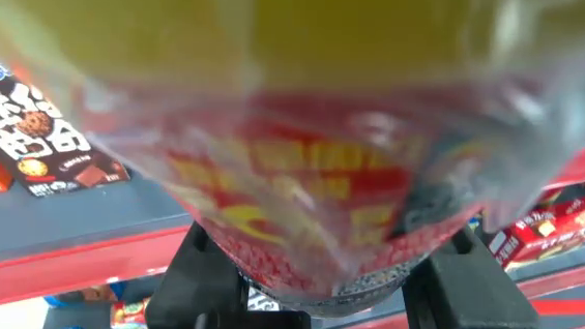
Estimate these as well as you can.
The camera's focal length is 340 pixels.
The camera sees the spot at x=553, y=267 at a depth of 691 mm.
Seen from the camera, the spot at x=152, y=210 lies at a depth of 303 mm.
The camera sees the spot at x=71, y=161 at a depth of 292 mm.
